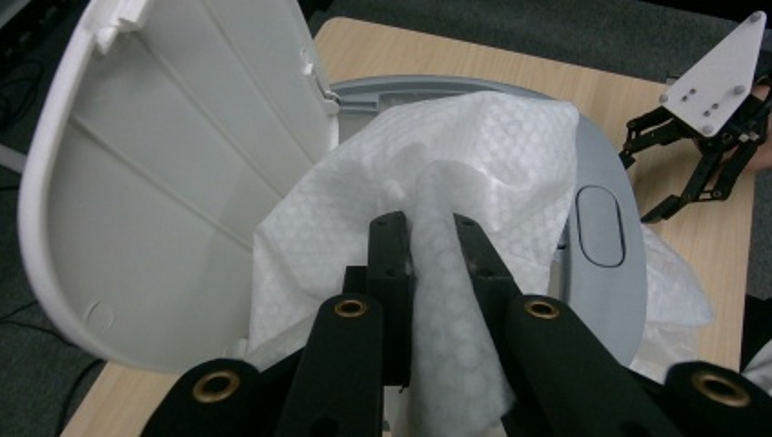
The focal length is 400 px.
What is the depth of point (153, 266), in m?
0.113
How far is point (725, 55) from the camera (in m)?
0.310
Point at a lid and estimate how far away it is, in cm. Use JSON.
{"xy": [188, 124], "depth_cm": 12.8}
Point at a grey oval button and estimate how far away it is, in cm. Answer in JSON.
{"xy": [601, 241], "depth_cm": 18.3}
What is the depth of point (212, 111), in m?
0.139
